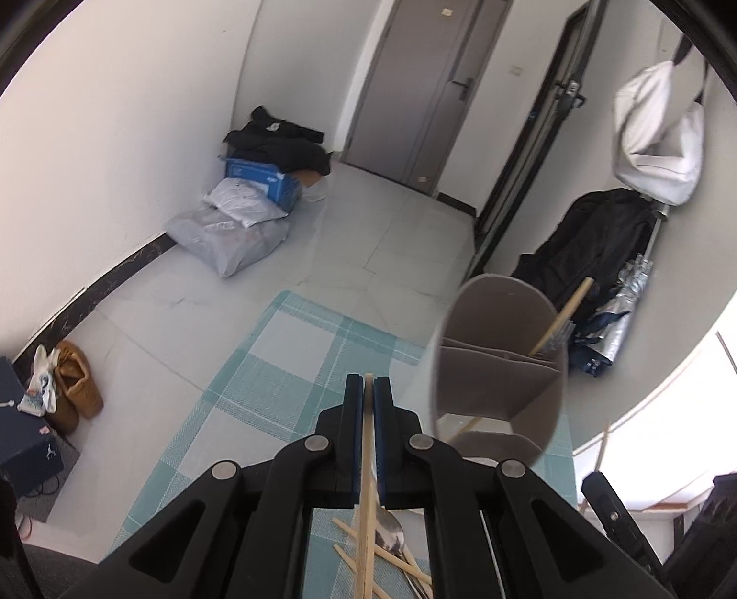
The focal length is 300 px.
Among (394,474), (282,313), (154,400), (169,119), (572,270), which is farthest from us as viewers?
(169,119)

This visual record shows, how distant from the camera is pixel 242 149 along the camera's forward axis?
0.972 metres

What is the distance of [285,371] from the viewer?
0.278m

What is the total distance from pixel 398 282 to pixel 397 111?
1.609m

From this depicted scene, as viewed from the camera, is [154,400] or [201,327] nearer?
[154,400]

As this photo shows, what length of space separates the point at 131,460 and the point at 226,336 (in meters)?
0.441

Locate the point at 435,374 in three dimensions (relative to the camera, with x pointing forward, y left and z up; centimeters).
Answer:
(15.3, -3.6, -4.0)

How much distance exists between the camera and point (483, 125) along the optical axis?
184.4 centimetres

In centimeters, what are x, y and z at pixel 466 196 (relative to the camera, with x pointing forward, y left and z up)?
(222.5, -79.9, 84.9)

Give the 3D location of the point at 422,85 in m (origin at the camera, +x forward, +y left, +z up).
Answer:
(1.797, -0.416, 1.638)

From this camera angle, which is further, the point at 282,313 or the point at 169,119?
the point at 169,119

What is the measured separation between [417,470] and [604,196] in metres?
0.581

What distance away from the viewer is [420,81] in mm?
1780

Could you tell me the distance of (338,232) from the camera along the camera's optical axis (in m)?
1.383

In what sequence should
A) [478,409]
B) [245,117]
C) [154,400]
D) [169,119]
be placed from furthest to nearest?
[245,117]
[169,119]
[154,400]
[478,409]

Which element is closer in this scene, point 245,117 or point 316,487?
point 316,487

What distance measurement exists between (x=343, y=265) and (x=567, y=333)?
3.452ft

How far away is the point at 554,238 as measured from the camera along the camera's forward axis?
21.28 inches

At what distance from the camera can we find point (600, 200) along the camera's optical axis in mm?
392

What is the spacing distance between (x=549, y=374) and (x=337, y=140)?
8.093ft

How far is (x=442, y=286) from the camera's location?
1307mm

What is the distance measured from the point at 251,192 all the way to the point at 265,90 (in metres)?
0.554

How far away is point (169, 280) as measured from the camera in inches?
32.69
